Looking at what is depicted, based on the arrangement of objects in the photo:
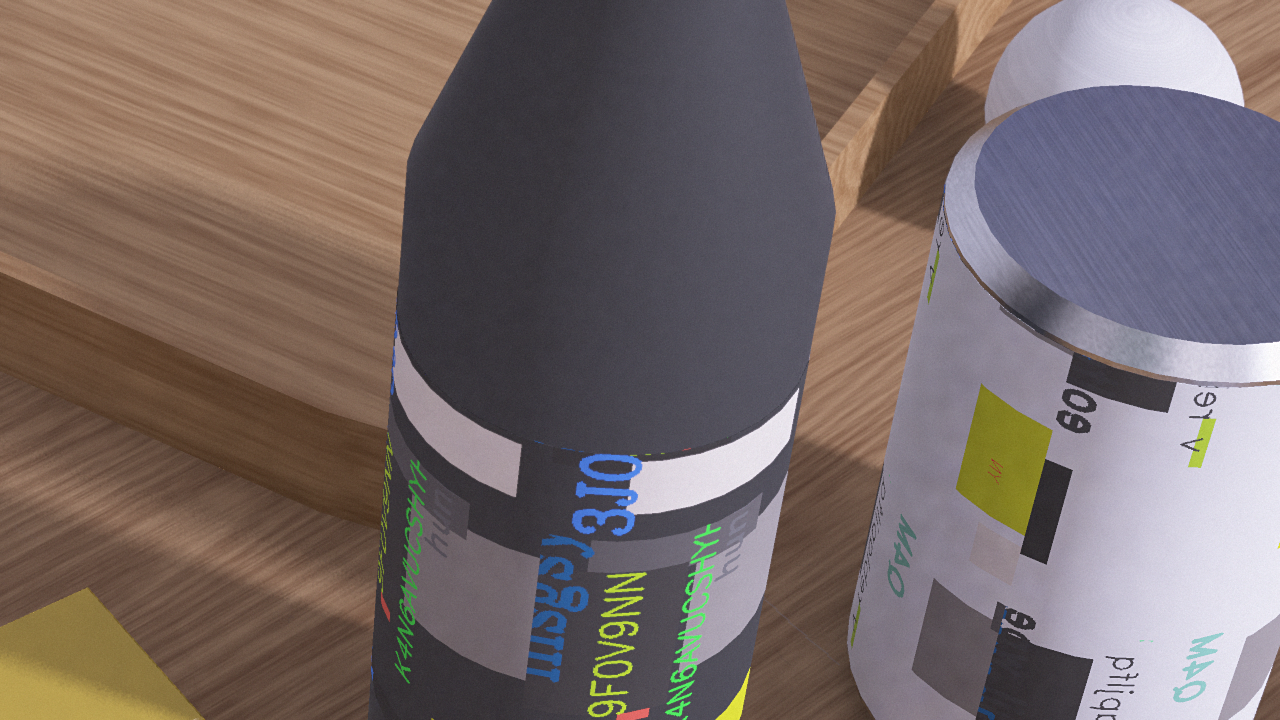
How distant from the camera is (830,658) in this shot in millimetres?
541

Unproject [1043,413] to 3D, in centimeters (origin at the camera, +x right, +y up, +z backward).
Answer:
(6.2, -0.8, -45.8)

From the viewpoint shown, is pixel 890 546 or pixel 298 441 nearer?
pixel 890 546

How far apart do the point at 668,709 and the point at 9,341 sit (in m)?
0.18

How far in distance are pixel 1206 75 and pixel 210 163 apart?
208 millimetres

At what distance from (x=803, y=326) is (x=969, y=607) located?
9.6 centimetres

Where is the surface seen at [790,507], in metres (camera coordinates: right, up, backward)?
(0.029, -0.028, -0.570)

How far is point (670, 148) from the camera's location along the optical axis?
15.05 inches

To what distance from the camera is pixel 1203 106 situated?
0.49 metres

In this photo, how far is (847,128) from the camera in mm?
622

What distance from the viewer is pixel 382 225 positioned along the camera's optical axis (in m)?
0.62

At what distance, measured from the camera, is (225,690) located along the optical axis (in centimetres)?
51.9

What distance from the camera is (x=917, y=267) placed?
2.067 ft

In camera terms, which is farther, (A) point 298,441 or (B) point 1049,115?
(A) point 298,441

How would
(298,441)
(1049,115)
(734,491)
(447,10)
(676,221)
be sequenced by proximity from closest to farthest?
(676,221)
(734,491)
(1049,115)
(298,441)
(447,10)

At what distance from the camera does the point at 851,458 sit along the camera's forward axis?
22.92 inches

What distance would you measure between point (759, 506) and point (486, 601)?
4.2 cm

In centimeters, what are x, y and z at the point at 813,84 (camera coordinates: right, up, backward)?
(3.9, 6.2, -67.1)

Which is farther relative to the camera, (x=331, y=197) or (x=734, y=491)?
(x=331, y=197)

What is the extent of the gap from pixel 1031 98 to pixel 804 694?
0.15 m

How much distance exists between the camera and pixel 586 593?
1.388 feet

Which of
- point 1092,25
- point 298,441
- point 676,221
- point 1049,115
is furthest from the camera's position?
point 1092,25

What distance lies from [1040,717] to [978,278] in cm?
8.3
